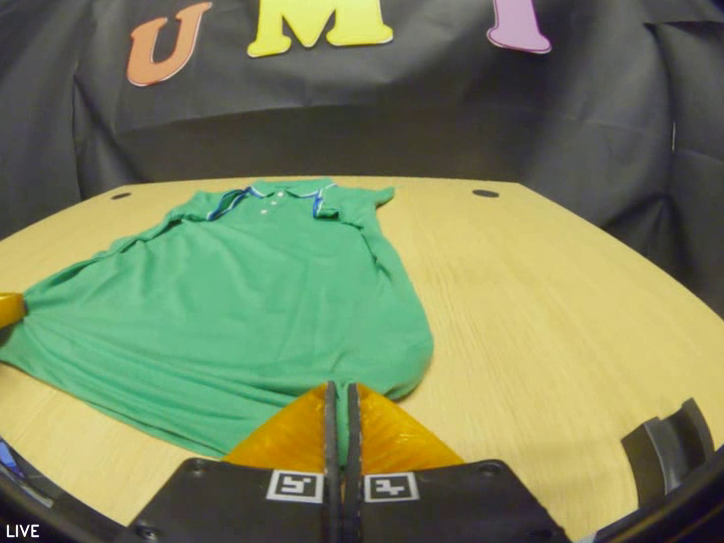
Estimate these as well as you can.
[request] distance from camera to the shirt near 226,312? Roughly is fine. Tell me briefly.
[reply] Approximately 0.23 m.
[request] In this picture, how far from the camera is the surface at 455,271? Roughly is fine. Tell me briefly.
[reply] Looks like 0.30 m.
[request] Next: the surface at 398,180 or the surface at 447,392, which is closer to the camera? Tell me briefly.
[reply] The surface at 447,392.
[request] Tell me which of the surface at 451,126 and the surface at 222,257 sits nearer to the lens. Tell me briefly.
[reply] The nearer one is the surface at 222,257.
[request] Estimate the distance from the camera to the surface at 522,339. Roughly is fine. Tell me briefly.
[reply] It's roughly 0.20 m from the lens.
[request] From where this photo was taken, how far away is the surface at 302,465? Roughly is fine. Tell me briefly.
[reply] Approximately 0.08 m.
